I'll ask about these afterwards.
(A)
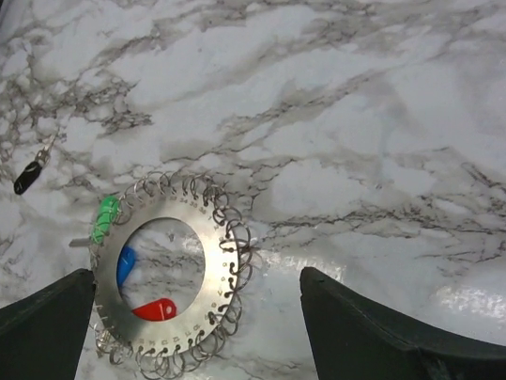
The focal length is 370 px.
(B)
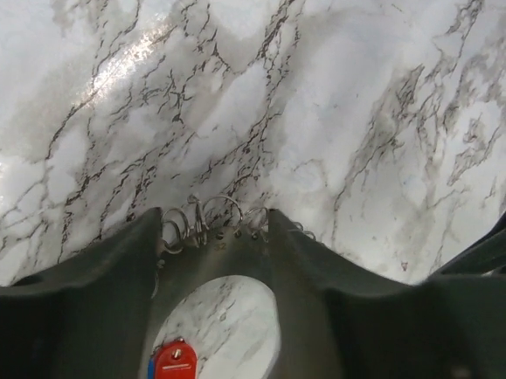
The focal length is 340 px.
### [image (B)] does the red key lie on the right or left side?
Left

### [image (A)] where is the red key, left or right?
Left

